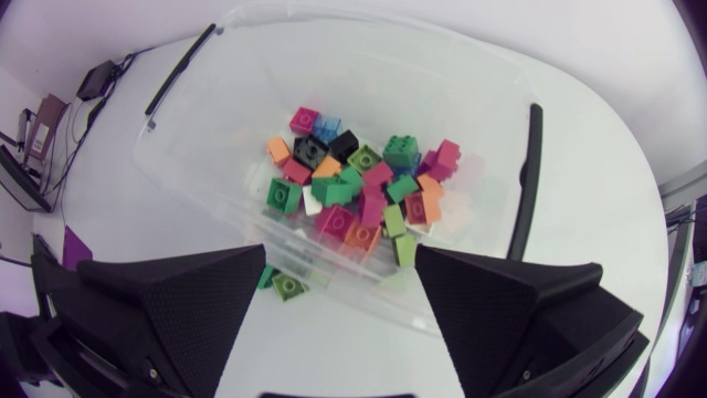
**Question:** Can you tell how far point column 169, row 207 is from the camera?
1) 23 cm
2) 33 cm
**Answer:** 2

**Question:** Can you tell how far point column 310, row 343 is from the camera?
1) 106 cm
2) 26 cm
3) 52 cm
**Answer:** 2

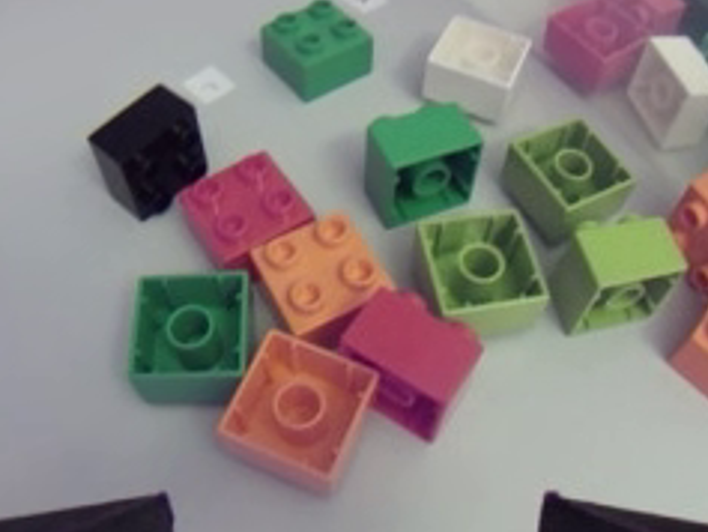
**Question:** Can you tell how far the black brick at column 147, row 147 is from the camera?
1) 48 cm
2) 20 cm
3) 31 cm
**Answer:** 2

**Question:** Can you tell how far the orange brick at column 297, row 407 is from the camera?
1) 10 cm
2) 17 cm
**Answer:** 2

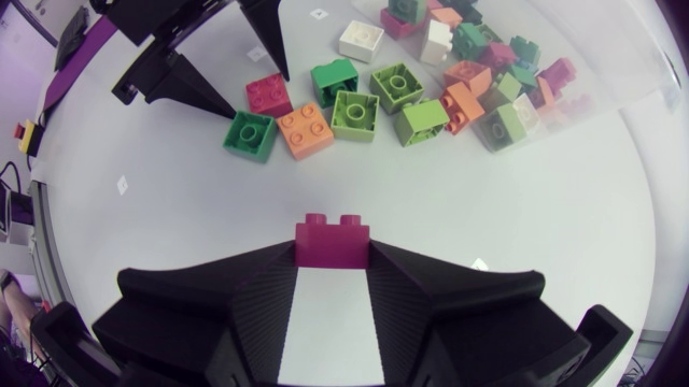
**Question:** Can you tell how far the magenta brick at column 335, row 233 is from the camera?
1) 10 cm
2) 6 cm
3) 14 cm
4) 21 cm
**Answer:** 1

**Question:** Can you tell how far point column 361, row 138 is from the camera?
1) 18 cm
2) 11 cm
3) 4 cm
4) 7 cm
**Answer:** 1

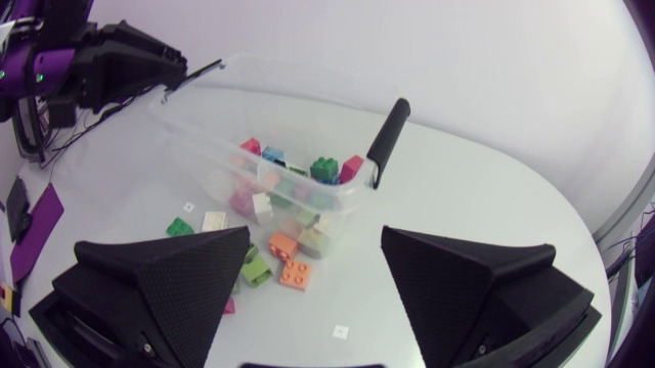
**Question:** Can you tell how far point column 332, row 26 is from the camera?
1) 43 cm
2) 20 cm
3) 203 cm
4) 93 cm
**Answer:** 1

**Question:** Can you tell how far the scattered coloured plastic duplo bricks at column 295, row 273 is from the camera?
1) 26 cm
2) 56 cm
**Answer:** 1

